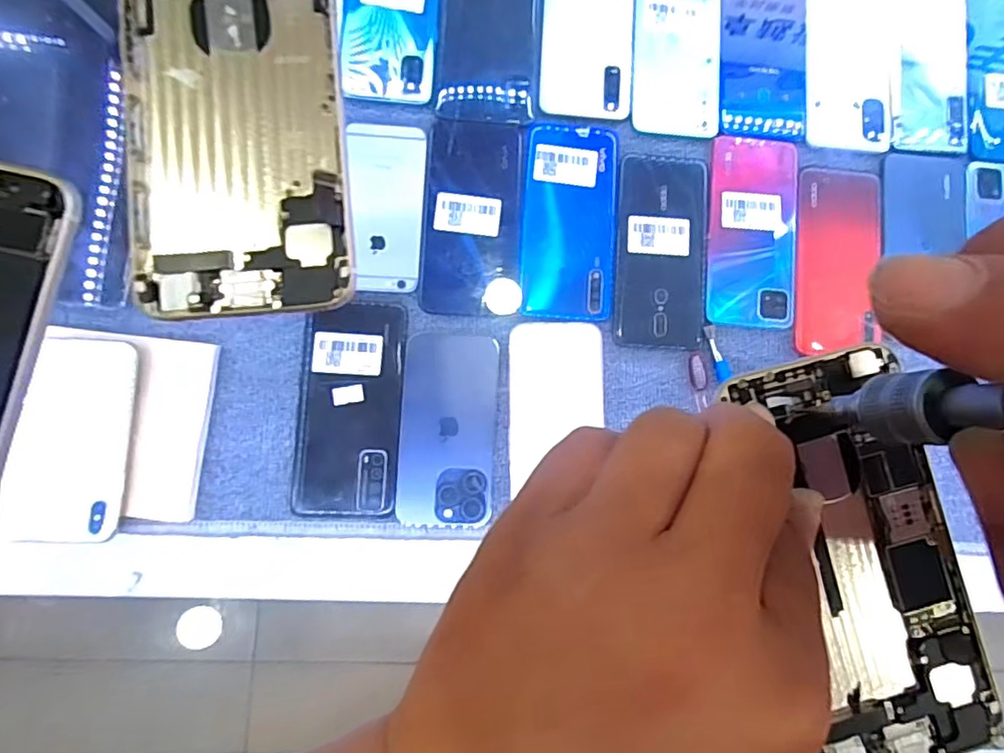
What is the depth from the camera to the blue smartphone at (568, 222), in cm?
48.2
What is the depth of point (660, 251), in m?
0.48
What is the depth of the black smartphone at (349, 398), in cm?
45.4
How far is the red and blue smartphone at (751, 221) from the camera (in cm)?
49.3
